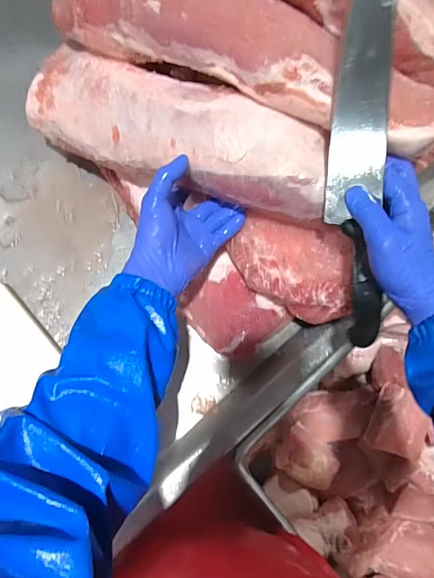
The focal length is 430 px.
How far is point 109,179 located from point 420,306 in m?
0.44

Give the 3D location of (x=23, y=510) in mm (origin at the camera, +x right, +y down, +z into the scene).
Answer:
(-122, 140, 272)

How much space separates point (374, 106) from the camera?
36.6cm

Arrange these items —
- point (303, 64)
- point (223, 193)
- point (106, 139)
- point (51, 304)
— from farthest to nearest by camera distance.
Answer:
point (51, 304), point (106, 139), point (223, 193), point (303, 64)

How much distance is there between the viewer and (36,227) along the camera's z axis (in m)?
0.61

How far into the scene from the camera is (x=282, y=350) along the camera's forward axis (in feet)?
1.82

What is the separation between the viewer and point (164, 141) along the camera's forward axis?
464 mm

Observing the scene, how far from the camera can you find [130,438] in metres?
0.35

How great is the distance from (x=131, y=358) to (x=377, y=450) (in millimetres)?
699

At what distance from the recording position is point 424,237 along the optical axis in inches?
14.67

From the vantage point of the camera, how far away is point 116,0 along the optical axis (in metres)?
0.46

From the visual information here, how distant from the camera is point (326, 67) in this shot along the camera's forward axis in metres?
0.40

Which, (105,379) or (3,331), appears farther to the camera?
(3,331)

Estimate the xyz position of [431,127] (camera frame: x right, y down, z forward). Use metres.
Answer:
(0.191, -0.143, 0.383)

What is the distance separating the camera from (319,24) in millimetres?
437

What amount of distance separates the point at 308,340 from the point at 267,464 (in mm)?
640

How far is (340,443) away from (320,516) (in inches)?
6.46

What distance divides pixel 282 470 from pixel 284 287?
2.048 ft

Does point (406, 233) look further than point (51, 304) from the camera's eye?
No

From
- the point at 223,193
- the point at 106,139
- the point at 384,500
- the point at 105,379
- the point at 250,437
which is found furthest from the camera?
the point at 384,500

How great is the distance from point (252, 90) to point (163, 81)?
117mm

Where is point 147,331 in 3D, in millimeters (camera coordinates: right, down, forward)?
(-61, 37, 378)

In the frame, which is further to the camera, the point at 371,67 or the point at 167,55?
the point at 167,55
